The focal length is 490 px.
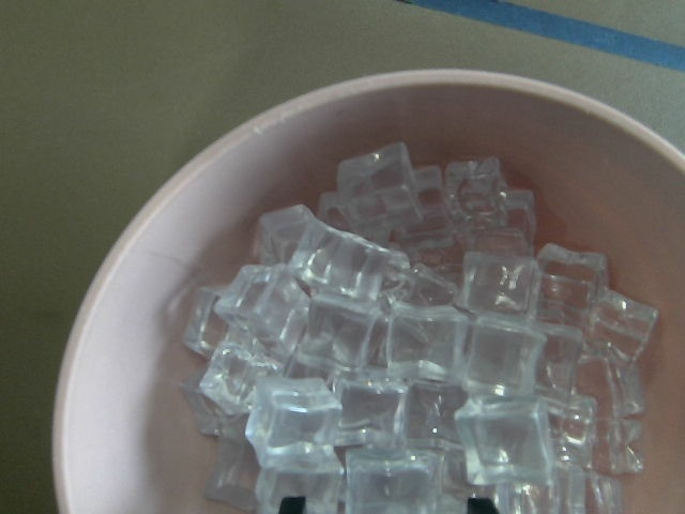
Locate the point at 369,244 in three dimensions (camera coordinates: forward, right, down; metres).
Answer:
(0.168, 0.009, -0.004)

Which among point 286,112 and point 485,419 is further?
point 485,419

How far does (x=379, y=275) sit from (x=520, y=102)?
7.0cm

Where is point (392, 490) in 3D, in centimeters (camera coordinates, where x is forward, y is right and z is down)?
(16.2, 1.6, 7.7)

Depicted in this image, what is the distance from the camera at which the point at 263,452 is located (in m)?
0.156

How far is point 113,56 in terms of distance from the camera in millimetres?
211

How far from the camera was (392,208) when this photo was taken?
6.78 inches

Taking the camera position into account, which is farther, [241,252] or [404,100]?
[241,252]

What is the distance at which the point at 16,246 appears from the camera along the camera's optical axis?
0.217m

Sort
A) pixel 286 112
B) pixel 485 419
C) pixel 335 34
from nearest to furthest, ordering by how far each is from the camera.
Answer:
pixel 286 112, pixel 485 419, pixel 335 34

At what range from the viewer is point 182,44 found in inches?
8.32

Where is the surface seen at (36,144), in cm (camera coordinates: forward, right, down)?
(21.3, -13.3, -4.8)

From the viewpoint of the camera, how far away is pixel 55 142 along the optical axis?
21.4 centimetres

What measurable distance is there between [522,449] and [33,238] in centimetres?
21.3

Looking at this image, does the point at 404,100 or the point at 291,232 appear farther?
the point at 291,232

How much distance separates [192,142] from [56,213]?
6.7 cm

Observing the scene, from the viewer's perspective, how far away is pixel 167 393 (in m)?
0.177

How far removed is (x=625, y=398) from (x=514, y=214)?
7.7 centimetres

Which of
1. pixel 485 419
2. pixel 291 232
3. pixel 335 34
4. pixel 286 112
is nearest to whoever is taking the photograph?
pixel 286 112

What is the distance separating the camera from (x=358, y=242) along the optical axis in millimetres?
166

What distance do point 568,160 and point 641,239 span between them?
3.8 cm

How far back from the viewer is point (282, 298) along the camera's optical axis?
16.4cm

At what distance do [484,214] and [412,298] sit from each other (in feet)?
0.129
